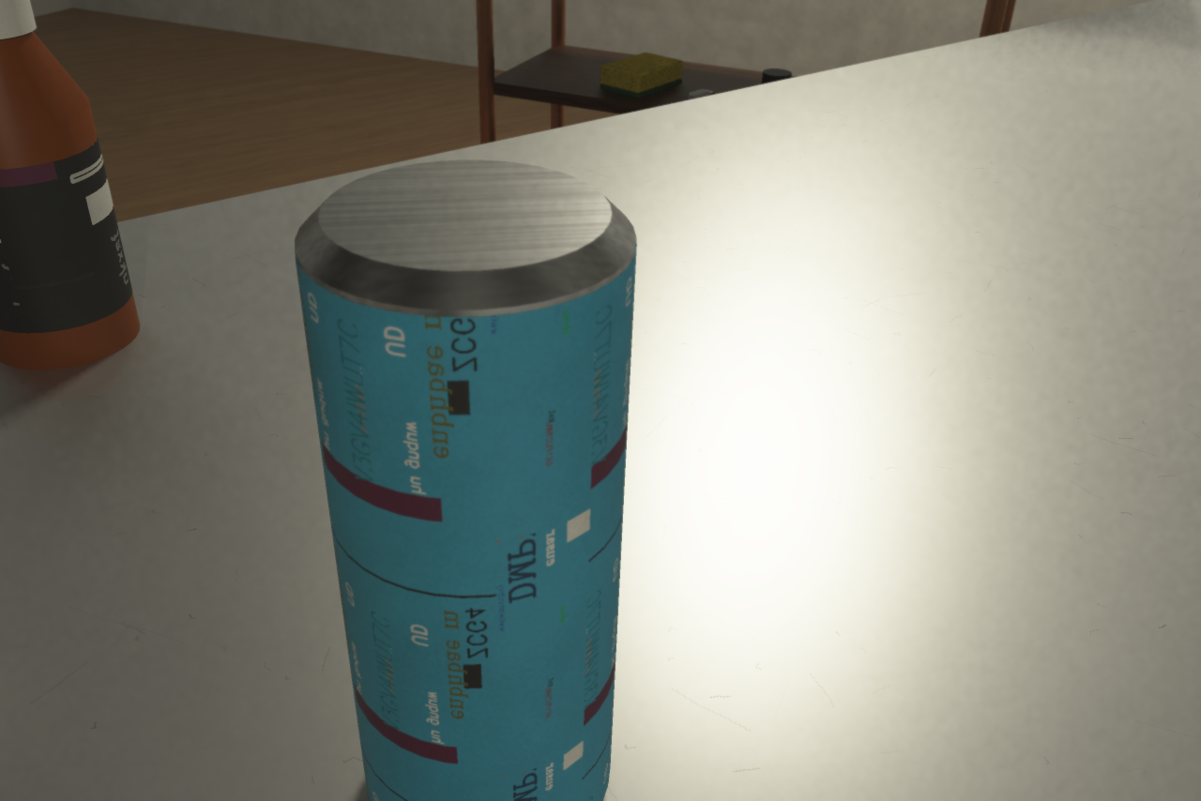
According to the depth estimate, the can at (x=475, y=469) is 15.9 centimetres from the camera.
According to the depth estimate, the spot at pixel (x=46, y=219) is 35.2 centimetres from the camera.
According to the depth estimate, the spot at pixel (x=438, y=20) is 298.1 centimetres from the camera.
